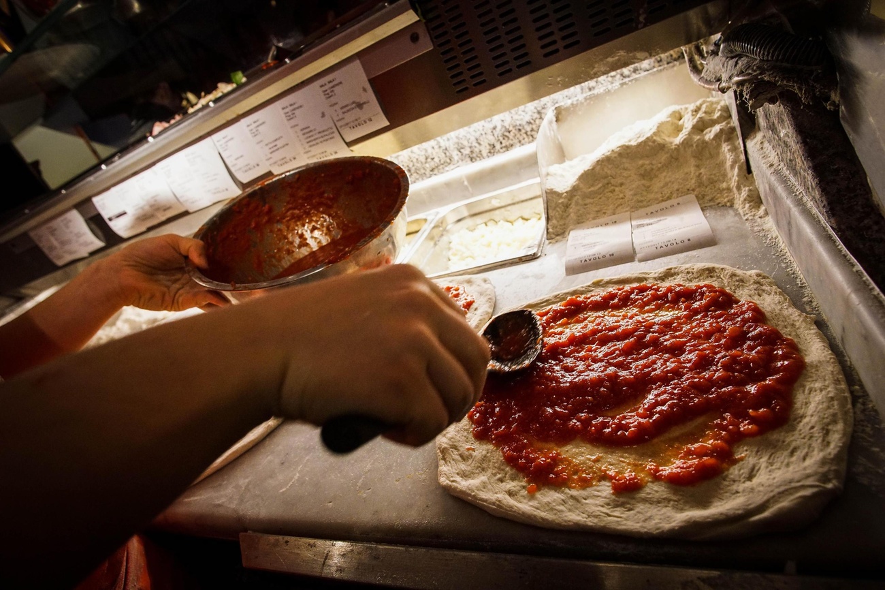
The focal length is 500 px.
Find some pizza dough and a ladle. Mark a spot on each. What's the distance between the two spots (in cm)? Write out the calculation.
Pizza dough: pixel (706, 506), depth ≈ 32.5 cm
Ladle: pixel (505, 359), depth ≈ 45.6 cm
Difference in the image plane ≈ 13.7 cm
Depth difference = 45.6 − 32.5 = 13.1 cm
Distance = √(difference in the image plane² + depth difference²) = √(13.7² + 13.1²) = 19.0 cm
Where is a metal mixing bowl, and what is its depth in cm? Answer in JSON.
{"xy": [306, 227], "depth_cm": 54.6}
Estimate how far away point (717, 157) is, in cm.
55.1
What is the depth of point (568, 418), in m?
0.40
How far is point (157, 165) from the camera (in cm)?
78.0
